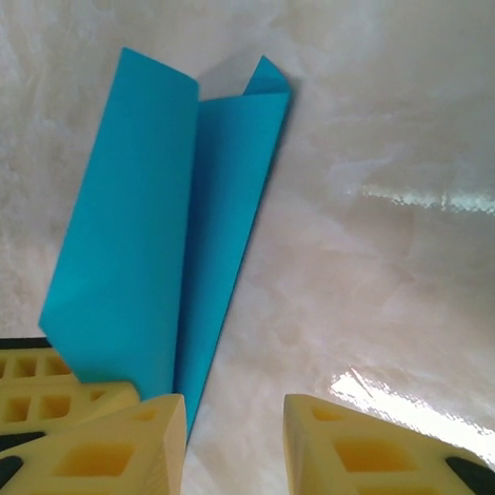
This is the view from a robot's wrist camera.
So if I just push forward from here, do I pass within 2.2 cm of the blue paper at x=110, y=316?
no
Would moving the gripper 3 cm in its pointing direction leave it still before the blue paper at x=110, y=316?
yes
